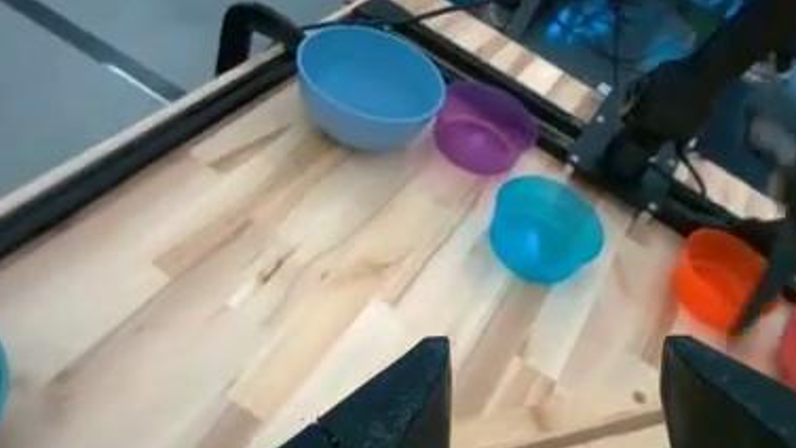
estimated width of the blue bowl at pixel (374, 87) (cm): 15.4
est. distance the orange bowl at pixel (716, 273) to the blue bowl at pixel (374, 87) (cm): 44.8
